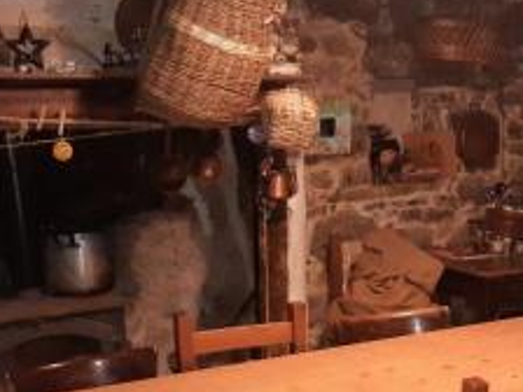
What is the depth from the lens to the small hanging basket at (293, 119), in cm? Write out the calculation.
Opposite edges: (290, 86), (290, 152)
Actual size parallel to the image plane ≈ 25.9 cm
Size in the image = 152 - 86 = 66 px
Focal length ≈ 860 px
Distance from the camera = focal length · actual size / size in the image = 860 · 25.9 / 66 = 337.5 cm
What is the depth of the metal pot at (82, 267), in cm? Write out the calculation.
Opposite edges: (44, 264), (112, 265)
Actual size parallel to the image plane ≈ 30.1 cm
Size in the image = √((112 - 44)² + (265 - 264)²) = 68 px
Distance from the camera = focal length · actual size / size in the image = 860 · 30.1 / 68 = 380.7 cm
